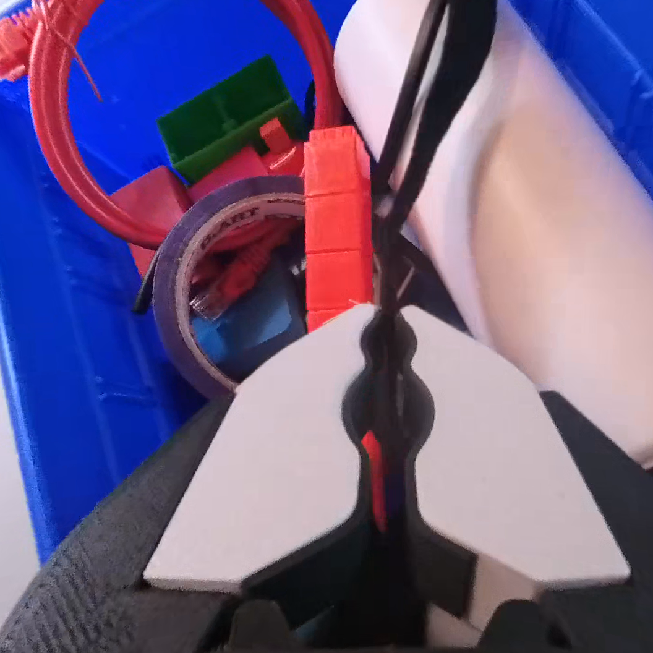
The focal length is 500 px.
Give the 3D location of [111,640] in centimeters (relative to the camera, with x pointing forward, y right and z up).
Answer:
(6.0, -2.4, -3.6)

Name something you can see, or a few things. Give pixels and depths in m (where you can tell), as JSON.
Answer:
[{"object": "orange block", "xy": [338, 230], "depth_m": 0.157}, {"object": "coiled red cable", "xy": [158, 31]}, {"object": "purple tape roll", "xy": [209, 269], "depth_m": 0.225}, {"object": "white bottle", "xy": [556, 217], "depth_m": 0.144}, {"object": "green block", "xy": [229, 121], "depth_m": 0.242}]

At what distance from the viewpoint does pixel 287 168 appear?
0.23 m

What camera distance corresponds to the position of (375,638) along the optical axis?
117 mm

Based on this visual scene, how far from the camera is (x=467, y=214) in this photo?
16.1cm

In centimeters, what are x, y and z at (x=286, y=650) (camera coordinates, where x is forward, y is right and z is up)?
(5.5, -0.4, -3.6)

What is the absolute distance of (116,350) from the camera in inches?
7.79

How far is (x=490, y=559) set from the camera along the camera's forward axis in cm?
6.2

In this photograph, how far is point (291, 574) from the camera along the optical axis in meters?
0.07

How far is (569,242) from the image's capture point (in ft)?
0.46

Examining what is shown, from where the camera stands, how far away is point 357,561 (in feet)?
0.23
